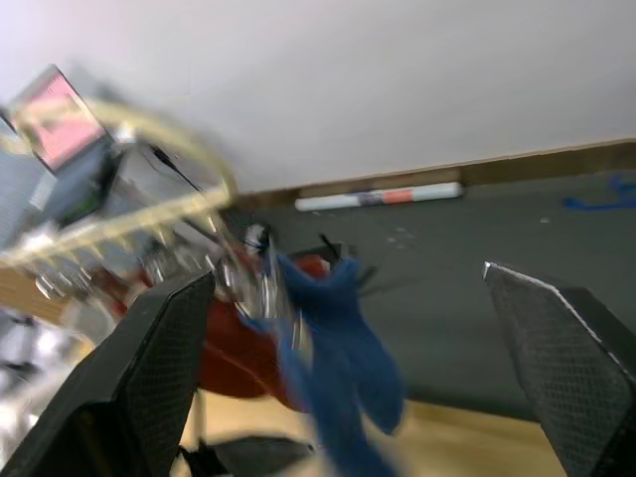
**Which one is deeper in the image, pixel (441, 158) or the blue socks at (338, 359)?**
pixel (441, 158)

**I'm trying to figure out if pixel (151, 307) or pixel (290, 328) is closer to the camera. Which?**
pixel (151, 307)

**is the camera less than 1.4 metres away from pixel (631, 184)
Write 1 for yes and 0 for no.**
1

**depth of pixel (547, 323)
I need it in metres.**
0.077 metres

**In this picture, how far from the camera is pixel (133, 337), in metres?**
0.067 metres

